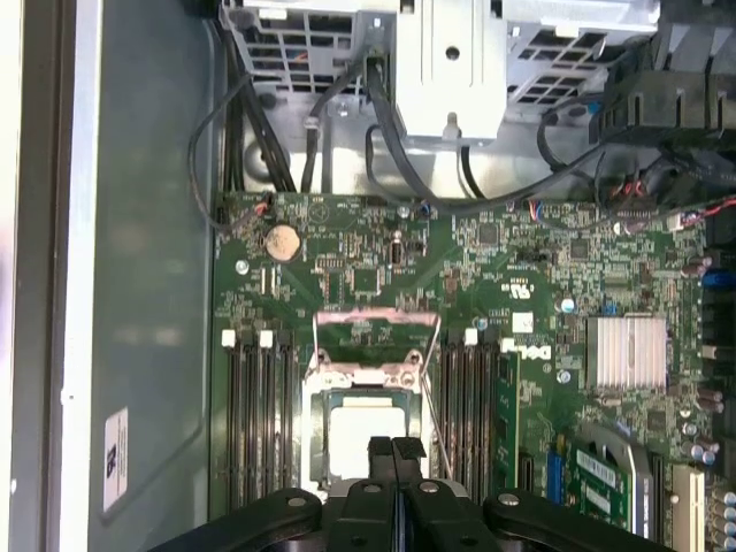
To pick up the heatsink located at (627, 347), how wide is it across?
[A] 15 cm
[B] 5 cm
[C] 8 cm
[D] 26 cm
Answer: B
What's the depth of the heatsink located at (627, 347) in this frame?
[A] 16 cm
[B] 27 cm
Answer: B
